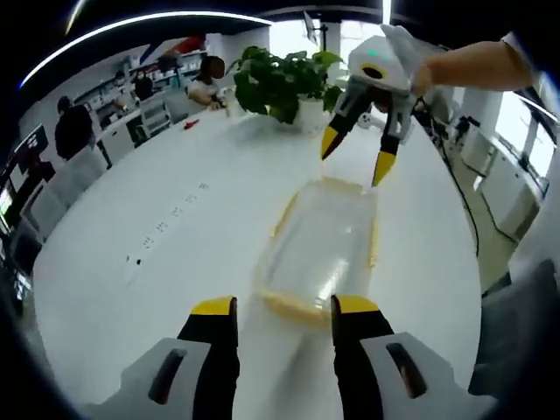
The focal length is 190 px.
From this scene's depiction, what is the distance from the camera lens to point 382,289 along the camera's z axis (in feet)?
0.69

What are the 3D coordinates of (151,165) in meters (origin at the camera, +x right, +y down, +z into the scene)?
(-0.419, -0.142, 0.464)

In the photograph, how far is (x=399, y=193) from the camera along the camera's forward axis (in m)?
0.34

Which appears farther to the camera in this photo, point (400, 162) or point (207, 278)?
point (400, 162)

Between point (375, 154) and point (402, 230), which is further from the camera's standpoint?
point (375, 154)

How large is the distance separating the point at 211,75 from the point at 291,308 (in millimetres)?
1581

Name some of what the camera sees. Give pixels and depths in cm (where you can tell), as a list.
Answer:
- clear container [324, 253]
- white table [175, 227]: 29.0 cm

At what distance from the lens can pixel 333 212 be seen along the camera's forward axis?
31.2 cm

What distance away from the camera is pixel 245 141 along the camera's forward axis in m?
0.52

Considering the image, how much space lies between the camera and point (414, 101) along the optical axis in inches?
6.17

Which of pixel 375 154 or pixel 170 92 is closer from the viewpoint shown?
pixel 375 154

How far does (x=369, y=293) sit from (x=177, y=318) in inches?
10.02

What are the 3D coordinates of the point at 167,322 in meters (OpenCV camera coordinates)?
(-0.154, 0.147, 0.176)

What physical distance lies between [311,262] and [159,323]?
0.23m

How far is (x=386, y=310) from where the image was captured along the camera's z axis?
0.619 ft

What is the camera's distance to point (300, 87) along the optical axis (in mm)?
441

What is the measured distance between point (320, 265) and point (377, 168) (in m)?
0.15

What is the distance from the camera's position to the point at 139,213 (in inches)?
12.42
